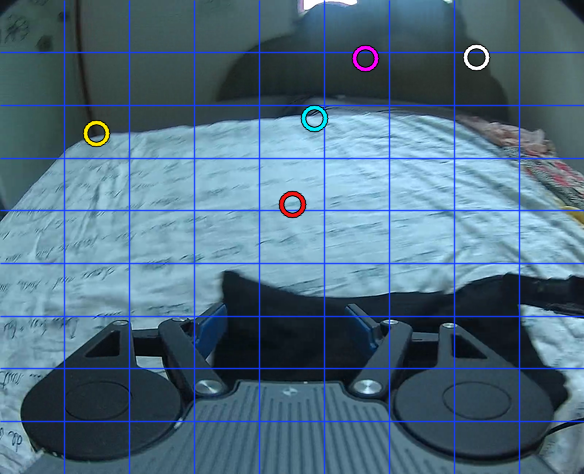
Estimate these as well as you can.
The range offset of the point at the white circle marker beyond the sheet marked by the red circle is 80.3 cm.
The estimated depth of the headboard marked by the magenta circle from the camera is 114.8 cm.
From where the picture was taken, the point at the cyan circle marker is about 65.7 cm away.
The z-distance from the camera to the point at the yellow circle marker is 114.4 cm.
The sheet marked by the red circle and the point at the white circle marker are 191.4 cm apart.
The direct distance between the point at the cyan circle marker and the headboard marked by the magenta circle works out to 88.0 cm.
